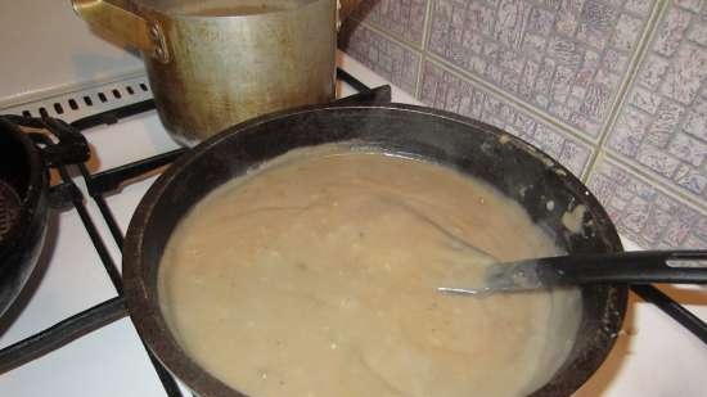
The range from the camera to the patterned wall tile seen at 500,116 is 47.9 centimeters.
